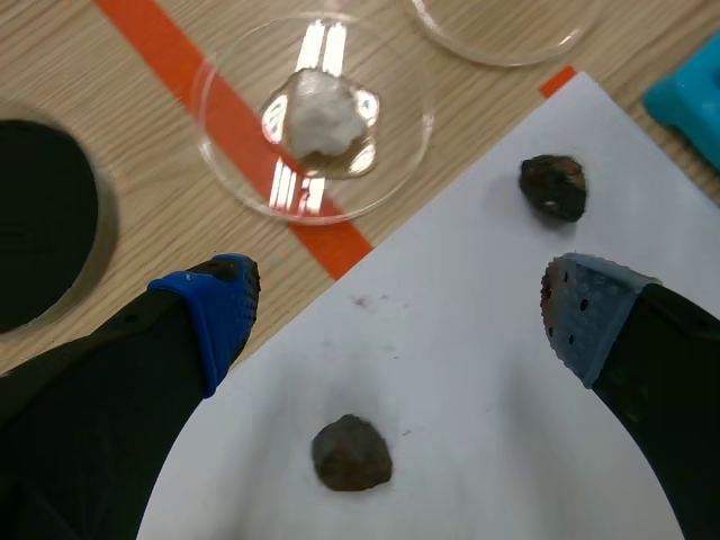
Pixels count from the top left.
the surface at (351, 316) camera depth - 16.4 centimetres
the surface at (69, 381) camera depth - 6.3 centimetres
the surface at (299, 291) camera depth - 16.5 centimetres
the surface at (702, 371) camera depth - 7.4 centimetres
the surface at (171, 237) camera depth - 16.7 centimetres
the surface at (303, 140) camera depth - 16.4 centimetres
